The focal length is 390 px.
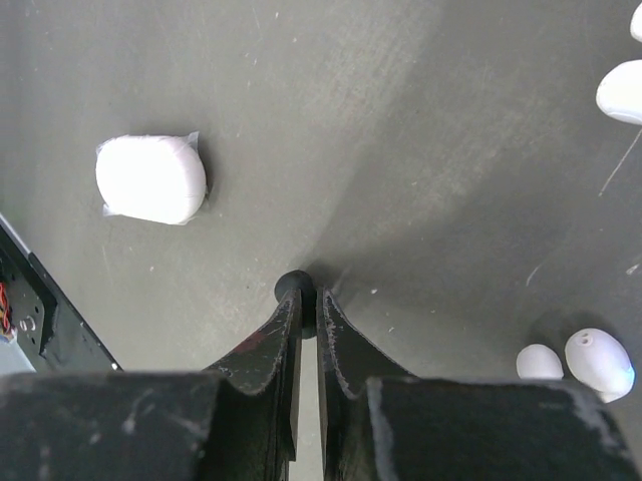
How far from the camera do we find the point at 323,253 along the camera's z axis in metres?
0.158

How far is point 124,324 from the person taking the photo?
0.865 ft

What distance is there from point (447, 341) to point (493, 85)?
8.4 centimetres

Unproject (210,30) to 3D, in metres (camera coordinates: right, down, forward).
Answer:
(-0.046, -0.089, 0.163)

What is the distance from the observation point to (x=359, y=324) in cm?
15.7

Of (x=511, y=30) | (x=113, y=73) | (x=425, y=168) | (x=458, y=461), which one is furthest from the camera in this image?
(x=113, y=73)

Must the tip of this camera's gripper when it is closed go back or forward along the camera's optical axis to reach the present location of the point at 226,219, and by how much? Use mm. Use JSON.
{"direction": "forward", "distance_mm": 35}

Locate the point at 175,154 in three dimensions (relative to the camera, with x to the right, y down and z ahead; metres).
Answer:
(-0.063, -0.039, 0.170)

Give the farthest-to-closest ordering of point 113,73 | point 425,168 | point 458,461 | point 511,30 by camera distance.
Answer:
1. point 113,73
2. point 425,168
3. point 511,30
4. point 458,461

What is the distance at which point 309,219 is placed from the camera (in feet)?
0.518

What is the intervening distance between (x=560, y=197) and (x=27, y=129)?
0.327 metres

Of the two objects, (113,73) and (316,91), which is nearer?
(316,91)

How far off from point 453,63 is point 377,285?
0.257 ft

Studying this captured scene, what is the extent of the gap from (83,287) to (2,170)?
12.7 centimetres

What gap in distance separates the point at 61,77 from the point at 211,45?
13.1 centimetres

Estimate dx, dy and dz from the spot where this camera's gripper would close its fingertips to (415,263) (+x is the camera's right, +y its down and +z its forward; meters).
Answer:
(0.037, -0.013, -0.012)

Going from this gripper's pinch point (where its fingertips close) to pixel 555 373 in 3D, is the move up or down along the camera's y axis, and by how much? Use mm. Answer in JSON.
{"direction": "down", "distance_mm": 18}

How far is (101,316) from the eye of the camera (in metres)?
0.280

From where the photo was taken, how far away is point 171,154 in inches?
6.70

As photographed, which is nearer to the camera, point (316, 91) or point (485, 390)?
point (485, 390)

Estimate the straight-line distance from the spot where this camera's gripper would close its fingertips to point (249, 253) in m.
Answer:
0.046

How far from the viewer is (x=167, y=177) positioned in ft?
0.563

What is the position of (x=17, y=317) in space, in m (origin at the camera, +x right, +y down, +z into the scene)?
(-0.271, 0.066, 0.347)

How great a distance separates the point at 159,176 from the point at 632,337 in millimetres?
179

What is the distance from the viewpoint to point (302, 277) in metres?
0.158

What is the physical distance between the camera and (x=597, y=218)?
10.5 centimetres

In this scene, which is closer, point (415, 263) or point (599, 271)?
point (599, 271)
